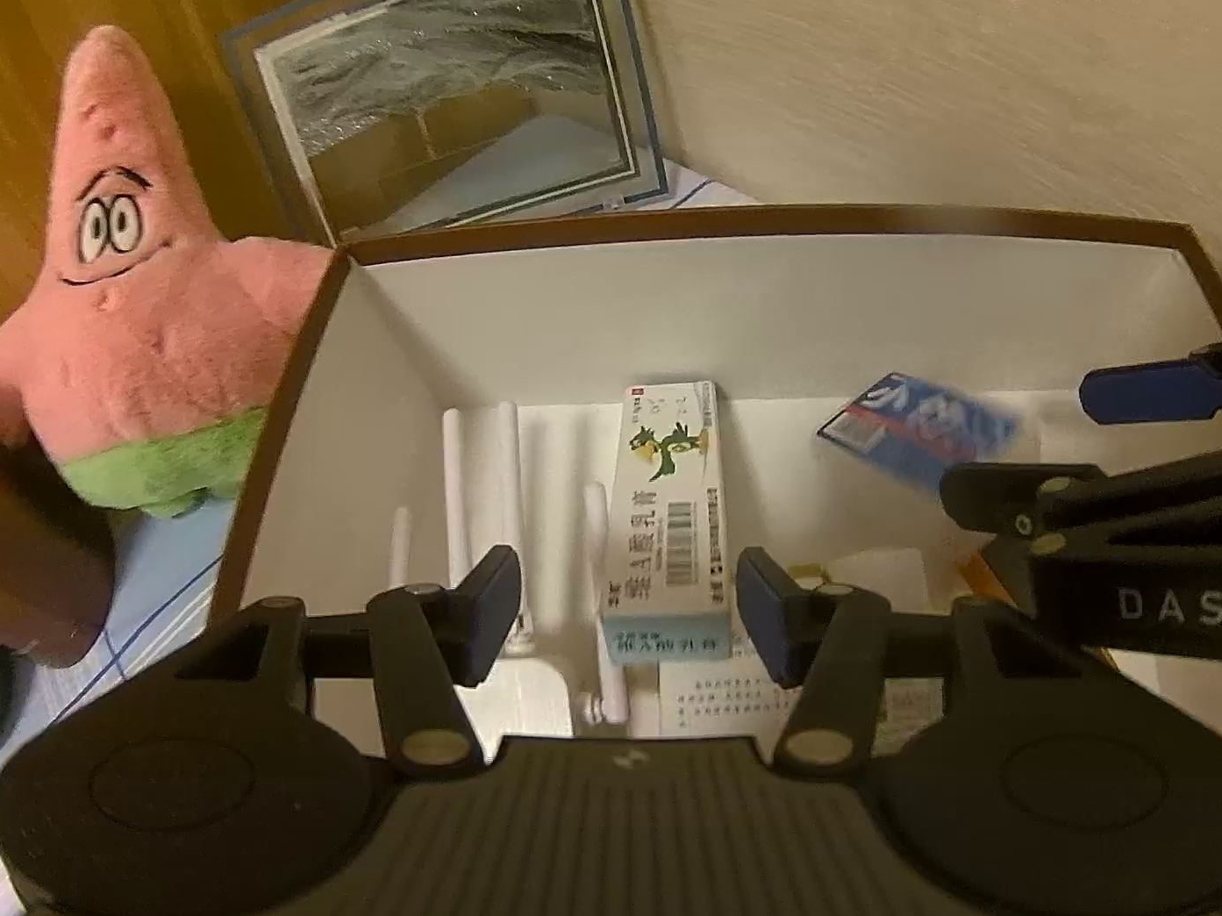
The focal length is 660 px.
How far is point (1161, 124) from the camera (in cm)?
17.3
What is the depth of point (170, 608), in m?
0.274
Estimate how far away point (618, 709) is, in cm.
19.9
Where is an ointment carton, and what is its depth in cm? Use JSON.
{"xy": [668, 511], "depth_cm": 21.2}
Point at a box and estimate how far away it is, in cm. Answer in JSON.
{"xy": [771, 224], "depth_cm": 20.9}
